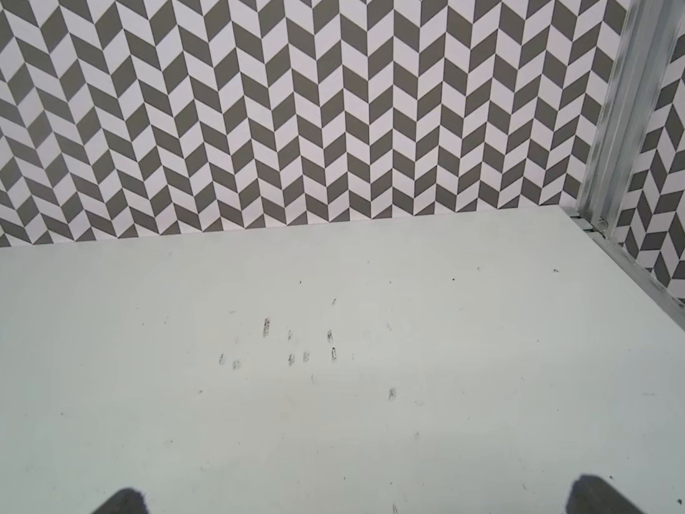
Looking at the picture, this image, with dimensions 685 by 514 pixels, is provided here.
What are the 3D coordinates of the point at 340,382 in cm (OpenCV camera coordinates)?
(0.0, 8.0, 27.9)

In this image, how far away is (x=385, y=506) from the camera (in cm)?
21.0

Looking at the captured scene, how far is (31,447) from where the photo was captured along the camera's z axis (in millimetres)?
249

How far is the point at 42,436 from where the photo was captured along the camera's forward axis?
0.256m

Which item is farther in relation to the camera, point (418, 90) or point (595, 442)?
point (418, 90)

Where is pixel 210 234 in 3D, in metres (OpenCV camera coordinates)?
(-0.143, -0.021, 0.455)

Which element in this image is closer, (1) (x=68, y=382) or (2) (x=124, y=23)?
(1) (x=68, y=382)

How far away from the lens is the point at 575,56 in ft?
1.394

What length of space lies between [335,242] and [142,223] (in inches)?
9.16

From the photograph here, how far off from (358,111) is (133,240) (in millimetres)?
276

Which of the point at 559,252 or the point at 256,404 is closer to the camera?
the point at 256,404

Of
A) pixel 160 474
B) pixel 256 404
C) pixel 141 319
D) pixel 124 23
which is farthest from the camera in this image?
pixel 124 23

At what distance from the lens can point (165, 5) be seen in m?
0.388

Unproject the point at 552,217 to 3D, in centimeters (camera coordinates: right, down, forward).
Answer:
(22.3, -3.8, 44.8)

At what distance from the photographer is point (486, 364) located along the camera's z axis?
0.286 m

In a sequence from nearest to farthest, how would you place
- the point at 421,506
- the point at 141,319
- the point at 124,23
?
the point at 421,506
the point at 141,319
the point at 124,23

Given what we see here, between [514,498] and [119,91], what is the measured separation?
1.511 ft

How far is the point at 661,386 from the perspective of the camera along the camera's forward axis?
263 millimetres

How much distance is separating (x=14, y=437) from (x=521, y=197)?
1.654 ft

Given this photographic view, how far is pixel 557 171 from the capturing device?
1.566 feet

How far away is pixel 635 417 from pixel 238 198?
396mm

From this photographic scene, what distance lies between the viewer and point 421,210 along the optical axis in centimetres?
48.7

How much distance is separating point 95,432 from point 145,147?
0.288 meters
